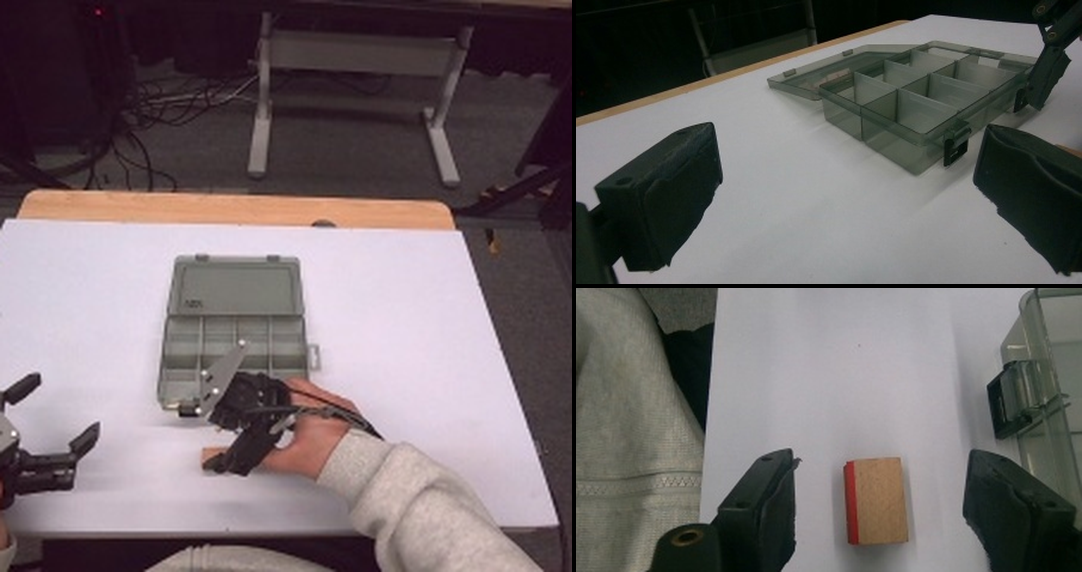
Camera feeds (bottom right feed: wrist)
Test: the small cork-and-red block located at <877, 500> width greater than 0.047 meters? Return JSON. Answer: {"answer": false}
